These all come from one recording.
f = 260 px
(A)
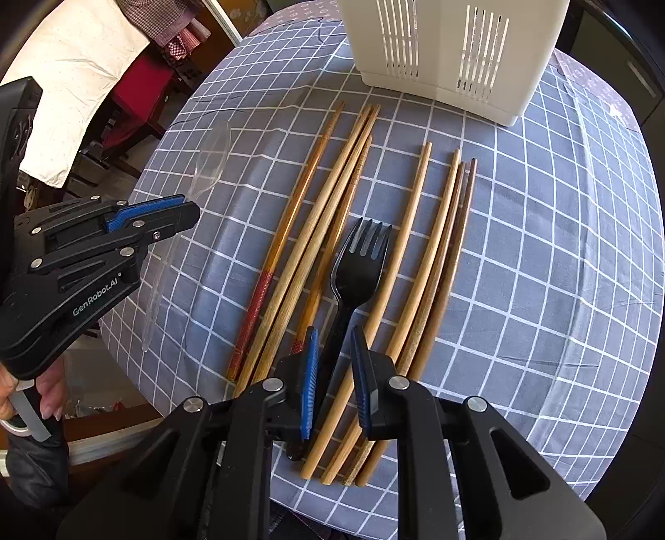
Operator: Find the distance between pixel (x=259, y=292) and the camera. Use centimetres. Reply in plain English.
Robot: The depth is 16.1cm.
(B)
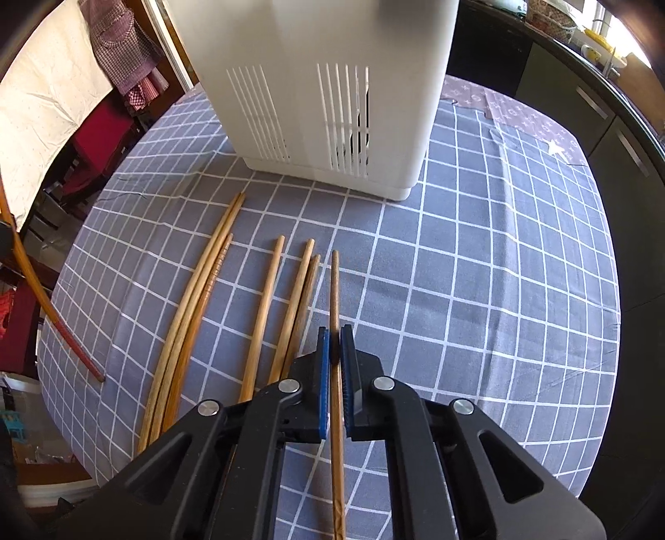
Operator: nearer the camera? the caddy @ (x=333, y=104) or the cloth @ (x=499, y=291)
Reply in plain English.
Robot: The caddy is the nearer one.
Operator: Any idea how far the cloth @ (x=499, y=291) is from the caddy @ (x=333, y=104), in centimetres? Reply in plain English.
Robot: approx 14.6cm
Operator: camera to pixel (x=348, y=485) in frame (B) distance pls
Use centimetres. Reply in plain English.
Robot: 10.7cm from the camera.
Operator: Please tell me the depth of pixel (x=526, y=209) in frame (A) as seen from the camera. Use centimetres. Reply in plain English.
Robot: Depth: 13.0cm.
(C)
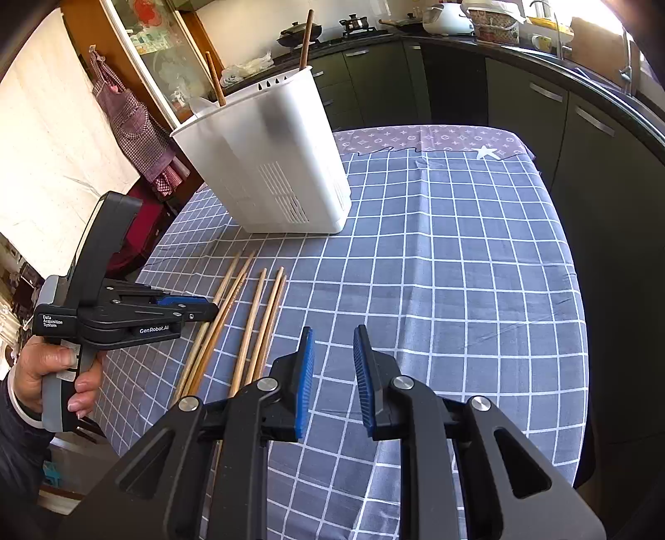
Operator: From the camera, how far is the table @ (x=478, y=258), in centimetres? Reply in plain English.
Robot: It's roughly 19.4cm from the lens.
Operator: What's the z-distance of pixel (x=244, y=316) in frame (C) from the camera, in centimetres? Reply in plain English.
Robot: About 23.7cm from the camera.
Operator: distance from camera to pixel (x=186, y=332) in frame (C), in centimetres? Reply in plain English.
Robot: The depth is 24.9cm.
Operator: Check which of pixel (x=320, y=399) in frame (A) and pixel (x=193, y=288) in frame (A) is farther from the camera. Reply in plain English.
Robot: The farther one is pixel (x=193, y=288) in frame (A).
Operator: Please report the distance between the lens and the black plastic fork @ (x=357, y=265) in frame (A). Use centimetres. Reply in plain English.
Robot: Estimated at 14.5cm.
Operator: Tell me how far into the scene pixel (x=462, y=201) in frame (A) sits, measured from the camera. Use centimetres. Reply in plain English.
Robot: Pixel (x=462, y=201) in frame (A) sits about 14.1cm away.
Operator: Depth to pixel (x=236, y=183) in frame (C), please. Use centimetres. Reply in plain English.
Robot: 22.9cm, roughly.
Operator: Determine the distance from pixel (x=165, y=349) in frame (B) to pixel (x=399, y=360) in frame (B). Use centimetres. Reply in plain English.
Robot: I'd say 14.8cm.
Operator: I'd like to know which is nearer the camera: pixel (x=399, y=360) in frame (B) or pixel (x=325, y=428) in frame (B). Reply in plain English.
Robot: Pixel (x=325, y=428) in frame (B) is nearer the lens.
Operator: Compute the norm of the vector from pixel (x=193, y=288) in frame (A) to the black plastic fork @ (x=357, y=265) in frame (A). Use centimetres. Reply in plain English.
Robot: My estimate is 13.0cm.
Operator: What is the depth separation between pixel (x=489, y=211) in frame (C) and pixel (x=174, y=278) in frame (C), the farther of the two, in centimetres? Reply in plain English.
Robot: by 9.7cm
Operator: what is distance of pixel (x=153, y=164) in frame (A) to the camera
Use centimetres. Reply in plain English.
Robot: Depth: 22.9cm.
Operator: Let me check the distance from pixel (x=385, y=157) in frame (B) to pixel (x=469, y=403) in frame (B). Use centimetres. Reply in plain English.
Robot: ~12.5cm
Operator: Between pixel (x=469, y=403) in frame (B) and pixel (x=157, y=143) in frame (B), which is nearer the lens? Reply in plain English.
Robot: Pixel (x=469, y=403) in frame (B) is nearer the lens.
